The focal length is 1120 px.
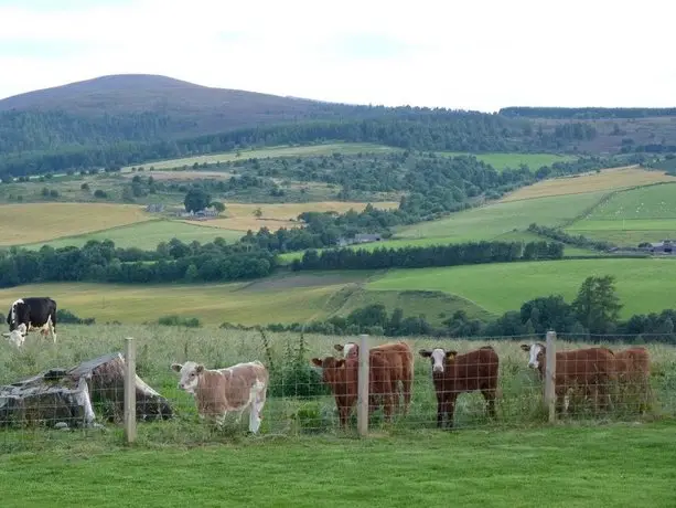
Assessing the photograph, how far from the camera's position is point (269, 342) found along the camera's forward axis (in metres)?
25.1

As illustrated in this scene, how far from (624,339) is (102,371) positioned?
29672 millimetres

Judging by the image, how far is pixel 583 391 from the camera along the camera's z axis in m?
17.3

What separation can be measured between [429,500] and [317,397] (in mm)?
6374

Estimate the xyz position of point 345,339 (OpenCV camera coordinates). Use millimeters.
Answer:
(194, 2151, 28156)

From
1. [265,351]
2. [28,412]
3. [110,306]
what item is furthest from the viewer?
[110,306]

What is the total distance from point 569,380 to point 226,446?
5759 millimetres

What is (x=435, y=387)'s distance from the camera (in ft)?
56.4

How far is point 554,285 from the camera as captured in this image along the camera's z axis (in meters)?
60.0

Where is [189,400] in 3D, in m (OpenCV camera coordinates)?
(-2.40, 2.35, 18.00)

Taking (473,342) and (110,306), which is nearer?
(473,342)

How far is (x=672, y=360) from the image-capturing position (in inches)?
857

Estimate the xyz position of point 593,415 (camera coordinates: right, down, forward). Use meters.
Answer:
(3.88, 2.45, 16.98)

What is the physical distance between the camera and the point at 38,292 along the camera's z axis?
75.2 meters

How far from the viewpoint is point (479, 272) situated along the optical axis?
2662 inches

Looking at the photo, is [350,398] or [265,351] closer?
[350,398]

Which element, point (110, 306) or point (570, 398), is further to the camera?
point (110, 306)

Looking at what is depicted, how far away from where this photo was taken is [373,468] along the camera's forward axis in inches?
518

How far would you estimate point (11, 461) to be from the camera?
13625 millimetres

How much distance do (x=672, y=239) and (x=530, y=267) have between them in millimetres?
15227

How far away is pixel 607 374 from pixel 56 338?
16558mm

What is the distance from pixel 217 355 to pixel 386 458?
29.3 ft

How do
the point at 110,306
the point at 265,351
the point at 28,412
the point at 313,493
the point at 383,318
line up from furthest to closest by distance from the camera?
the point at 110,306, the point at 383,318, the point at 265,351, the point at 28,412, the point at 313,493
